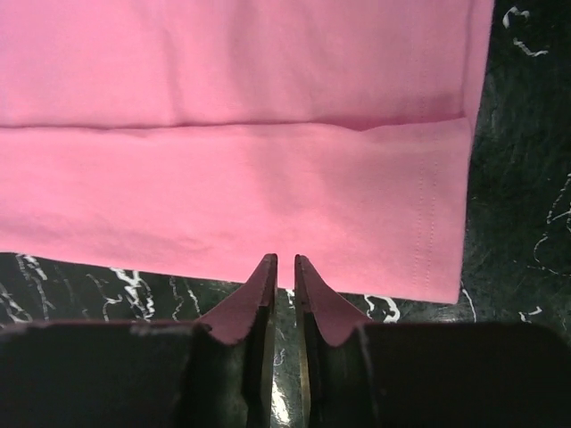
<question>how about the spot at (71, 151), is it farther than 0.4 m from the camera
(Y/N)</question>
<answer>N</answer>
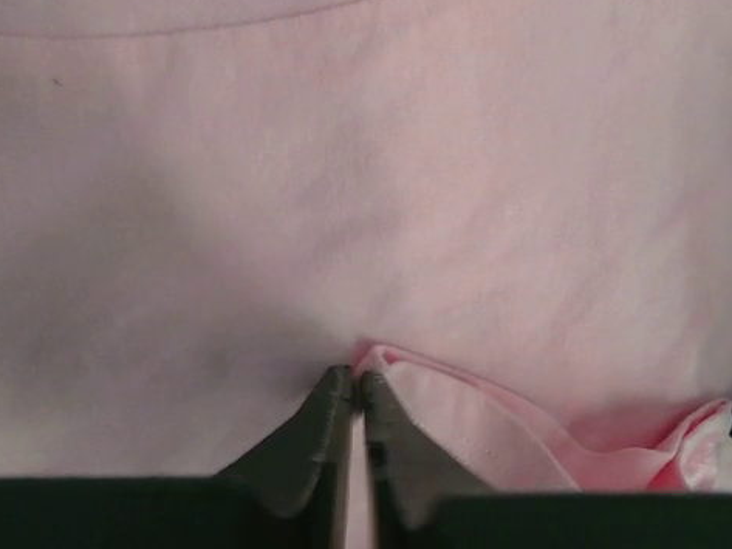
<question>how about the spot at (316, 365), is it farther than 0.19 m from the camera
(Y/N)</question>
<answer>N</answer>
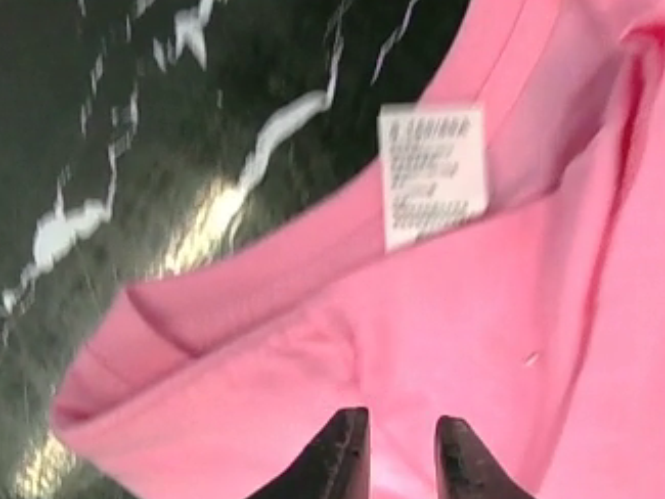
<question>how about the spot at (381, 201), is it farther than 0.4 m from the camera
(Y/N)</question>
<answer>N</answer>
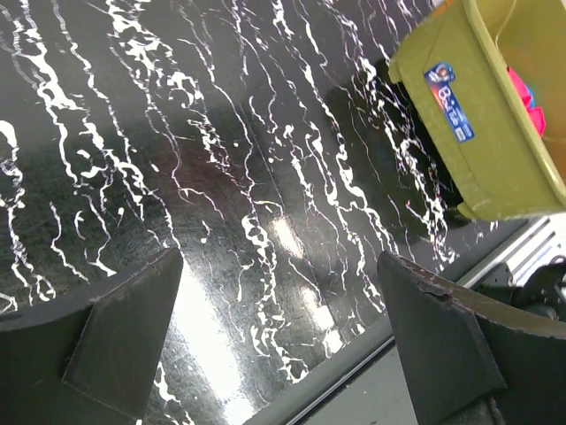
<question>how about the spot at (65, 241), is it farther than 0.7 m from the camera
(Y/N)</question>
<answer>N</answer>
